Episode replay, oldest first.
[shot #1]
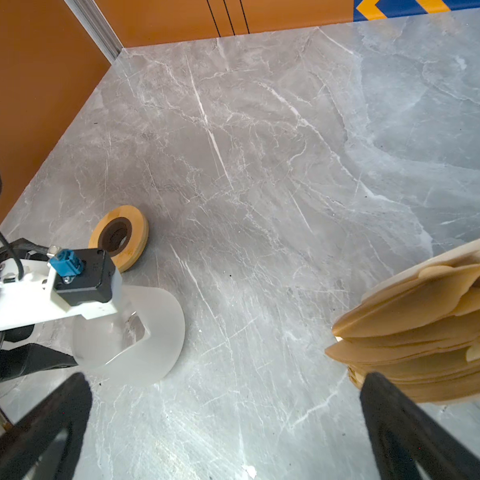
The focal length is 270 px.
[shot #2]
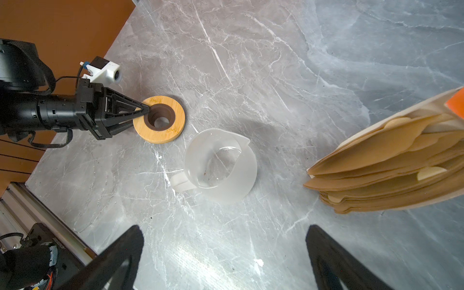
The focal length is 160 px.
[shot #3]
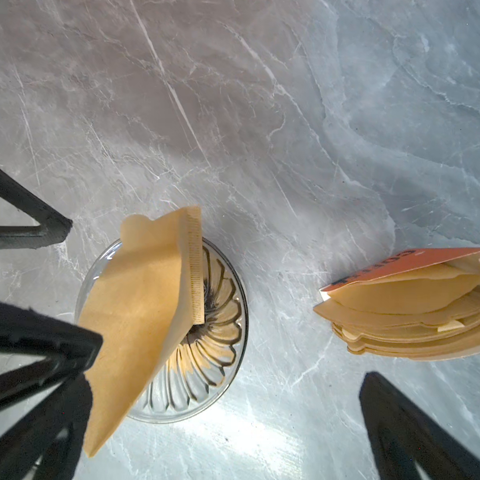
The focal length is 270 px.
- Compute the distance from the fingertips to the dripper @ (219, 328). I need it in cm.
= 7.7
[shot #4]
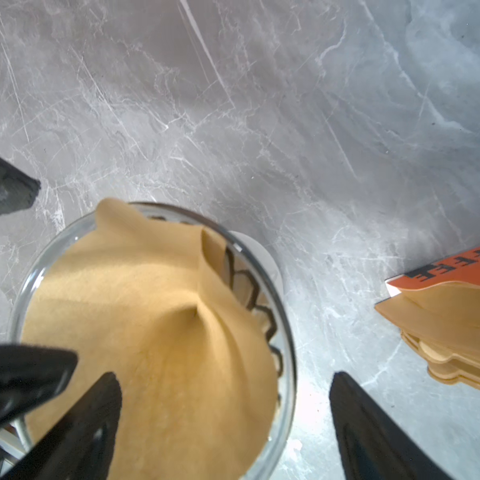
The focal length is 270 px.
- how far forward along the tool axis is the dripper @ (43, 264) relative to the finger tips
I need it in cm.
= 2.5
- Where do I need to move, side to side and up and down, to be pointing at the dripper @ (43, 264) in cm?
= left: 6.9 and up: 3.2
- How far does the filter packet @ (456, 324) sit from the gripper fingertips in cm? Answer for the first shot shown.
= 16.0
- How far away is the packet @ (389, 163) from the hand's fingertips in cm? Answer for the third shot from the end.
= 17.6
